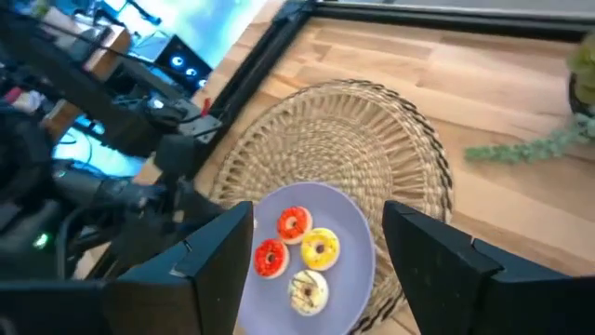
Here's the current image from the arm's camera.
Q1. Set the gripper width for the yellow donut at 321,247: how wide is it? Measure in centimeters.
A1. 5 cm

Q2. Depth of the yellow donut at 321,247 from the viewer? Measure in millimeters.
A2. 359 mm

